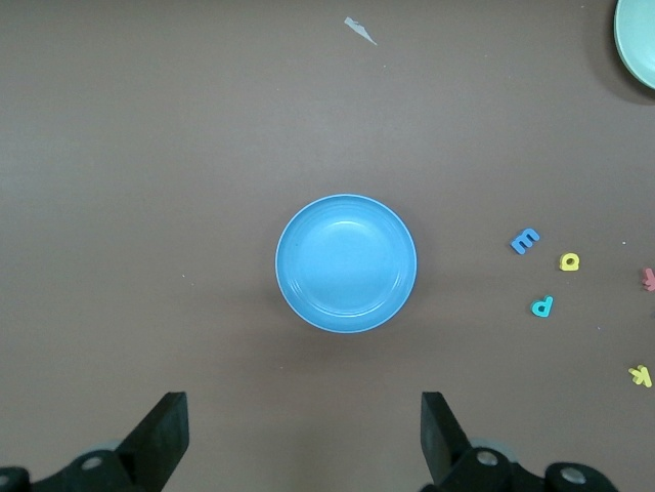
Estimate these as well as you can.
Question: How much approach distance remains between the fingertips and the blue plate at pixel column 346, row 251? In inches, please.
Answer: Still 16.1 inches.

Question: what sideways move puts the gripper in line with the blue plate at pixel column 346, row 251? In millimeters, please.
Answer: Estimate: 32 millimeters to the right.

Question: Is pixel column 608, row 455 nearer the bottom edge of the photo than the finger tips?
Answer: Yes.

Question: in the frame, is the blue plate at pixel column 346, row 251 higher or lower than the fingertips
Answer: The blue plate at pixel column 346, row 251 is higher in the frame.

